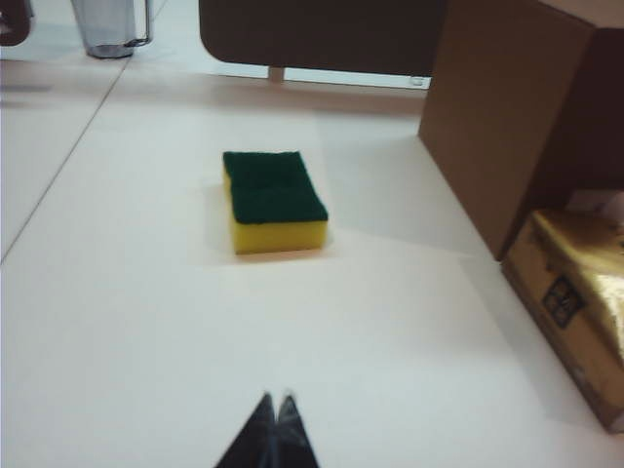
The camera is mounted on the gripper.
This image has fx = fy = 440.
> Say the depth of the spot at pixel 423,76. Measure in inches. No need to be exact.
25
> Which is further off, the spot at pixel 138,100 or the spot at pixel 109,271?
spot at pixel 138,100
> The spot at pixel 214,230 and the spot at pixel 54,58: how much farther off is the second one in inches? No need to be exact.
10
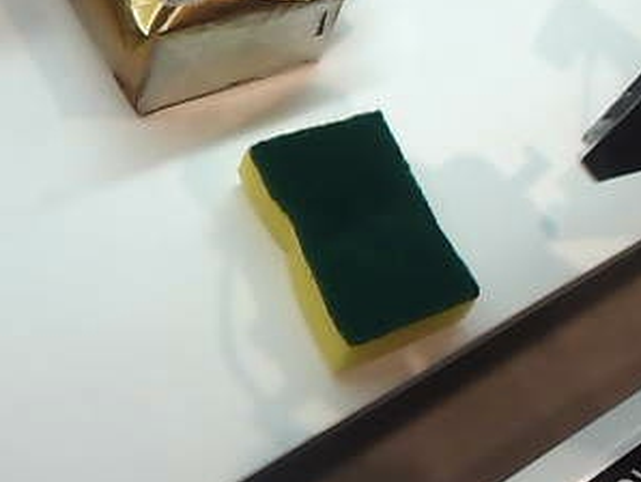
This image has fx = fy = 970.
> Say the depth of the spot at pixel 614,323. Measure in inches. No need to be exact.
19
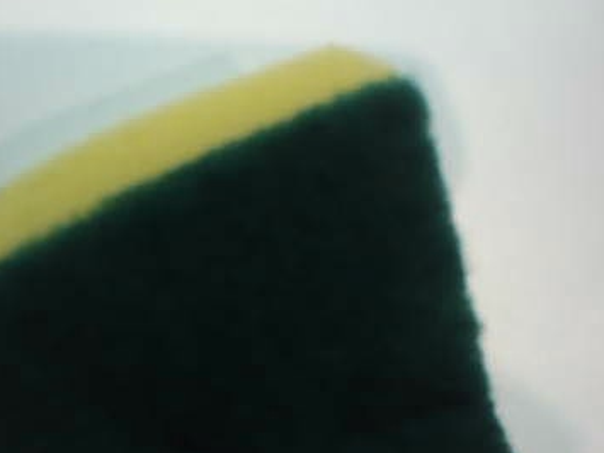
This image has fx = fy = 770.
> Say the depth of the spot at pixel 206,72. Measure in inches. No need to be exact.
4
